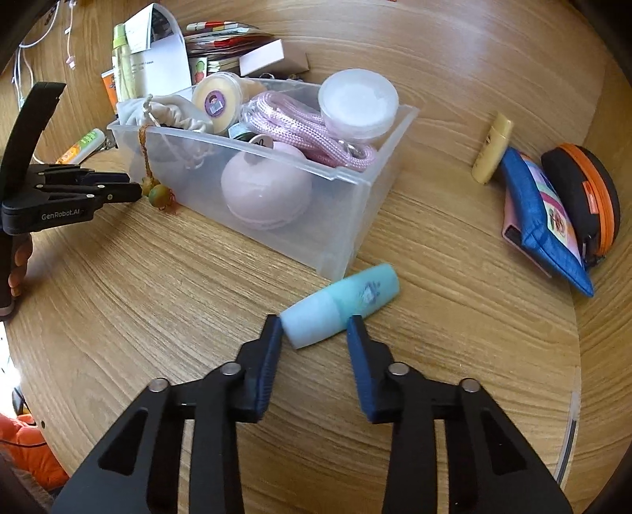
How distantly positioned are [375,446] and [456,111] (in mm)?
370

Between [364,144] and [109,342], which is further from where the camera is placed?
[364,144]

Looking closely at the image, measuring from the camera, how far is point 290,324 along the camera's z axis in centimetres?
11.7

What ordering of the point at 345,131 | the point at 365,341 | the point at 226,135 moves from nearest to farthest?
the point at 365,341 → the point at 345,131 → the point at 226,135

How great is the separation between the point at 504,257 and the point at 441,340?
125 mm

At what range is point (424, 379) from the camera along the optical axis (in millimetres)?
71

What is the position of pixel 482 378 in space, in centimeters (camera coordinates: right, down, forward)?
(10.7, 7.3, 11.3)

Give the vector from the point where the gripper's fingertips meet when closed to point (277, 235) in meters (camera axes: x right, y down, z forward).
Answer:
(-0.021, -0.053, 0.013)

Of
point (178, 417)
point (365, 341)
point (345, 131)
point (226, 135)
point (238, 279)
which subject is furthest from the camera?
point (226, 135)

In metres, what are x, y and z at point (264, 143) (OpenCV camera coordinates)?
(-0.029, -0.073, 0.135)

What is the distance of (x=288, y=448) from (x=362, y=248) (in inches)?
5.28

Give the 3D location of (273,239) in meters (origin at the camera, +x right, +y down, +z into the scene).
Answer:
(-0.024, -0.015, 0.148)

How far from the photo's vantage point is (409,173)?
243 millimetres

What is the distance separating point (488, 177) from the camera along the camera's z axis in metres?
0.243

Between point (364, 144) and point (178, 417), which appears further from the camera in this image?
point (364, 144)

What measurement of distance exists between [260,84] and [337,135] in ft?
0.413

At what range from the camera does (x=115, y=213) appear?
17.5 centimetres

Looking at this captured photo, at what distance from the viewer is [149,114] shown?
12.5cm

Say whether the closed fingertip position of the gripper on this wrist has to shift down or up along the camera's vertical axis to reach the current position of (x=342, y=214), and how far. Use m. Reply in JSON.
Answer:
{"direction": "up", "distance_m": 0.057}

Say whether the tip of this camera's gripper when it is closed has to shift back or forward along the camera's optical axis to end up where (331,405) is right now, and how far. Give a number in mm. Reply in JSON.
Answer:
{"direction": "back", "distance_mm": 24}

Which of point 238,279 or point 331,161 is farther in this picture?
point 331,161

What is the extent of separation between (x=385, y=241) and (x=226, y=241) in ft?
0.379

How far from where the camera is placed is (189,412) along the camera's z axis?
62 millimetres

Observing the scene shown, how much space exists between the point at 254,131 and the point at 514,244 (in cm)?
26.5

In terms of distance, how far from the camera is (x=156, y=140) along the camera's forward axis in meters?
0.126

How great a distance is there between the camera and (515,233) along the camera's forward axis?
0.182 meters

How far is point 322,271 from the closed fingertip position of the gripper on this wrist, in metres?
0.036
